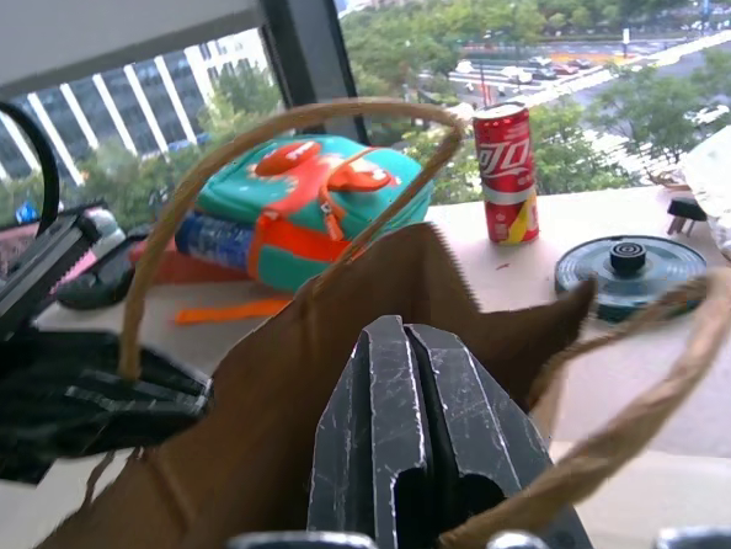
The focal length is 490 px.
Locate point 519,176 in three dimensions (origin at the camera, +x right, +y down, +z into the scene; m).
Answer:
(0.167, -0.105, 0.523)

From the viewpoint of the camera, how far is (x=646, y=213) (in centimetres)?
51.9

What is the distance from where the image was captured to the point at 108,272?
2.297 ft

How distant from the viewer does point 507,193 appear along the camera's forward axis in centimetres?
52.9

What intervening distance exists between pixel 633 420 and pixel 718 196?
457 millimetres

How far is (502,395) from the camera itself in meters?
0.071

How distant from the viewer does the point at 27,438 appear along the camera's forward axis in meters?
0.158

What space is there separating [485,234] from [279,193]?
24.4cm

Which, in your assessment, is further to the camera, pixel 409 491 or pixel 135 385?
pixel 135 385

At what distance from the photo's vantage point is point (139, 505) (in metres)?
0.186

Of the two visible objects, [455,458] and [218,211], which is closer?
[455,458]

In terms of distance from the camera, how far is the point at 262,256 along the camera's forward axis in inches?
20.23

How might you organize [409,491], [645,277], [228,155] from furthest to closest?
1. [645,277]
2. [228,155]
3. [409,491]

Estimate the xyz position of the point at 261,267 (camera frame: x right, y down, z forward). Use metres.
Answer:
(-0.111, -0.007, 0.521)

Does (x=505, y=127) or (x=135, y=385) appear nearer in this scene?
(x=135, y=385)

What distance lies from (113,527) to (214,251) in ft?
1.270

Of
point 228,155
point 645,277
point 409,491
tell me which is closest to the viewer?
point 409,491

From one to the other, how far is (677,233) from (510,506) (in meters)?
0.506

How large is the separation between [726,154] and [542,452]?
52.2 cm

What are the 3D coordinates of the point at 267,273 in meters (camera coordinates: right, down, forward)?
(-0.105, 0.000, 0.525)

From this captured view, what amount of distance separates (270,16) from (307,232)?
477 mm

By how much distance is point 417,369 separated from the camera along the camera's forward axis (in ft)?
0.251

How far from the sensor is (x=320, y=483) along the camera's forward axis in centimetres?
6.2
